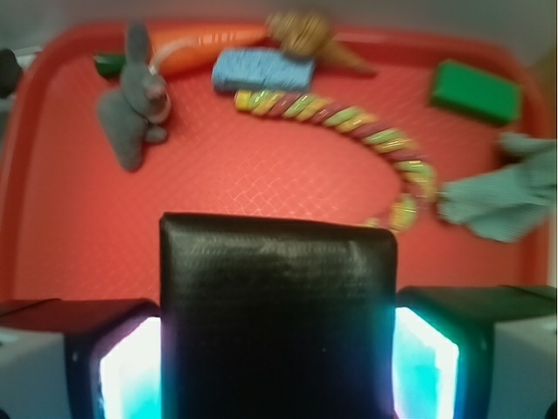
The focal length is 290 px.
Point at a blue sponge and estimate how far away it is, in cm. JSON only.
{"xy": [242, 69], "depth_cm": 20.3}
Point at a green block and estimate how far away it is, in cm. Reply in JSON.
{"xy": [466, 89], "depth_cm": 19.6}
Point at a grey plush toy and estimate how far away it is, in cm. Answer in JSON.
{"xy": [131, 113], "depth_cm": 18.7}
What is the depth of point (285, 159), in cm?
20.8
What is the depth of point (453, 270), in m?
0.195
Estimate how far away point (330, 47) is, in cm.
20.4
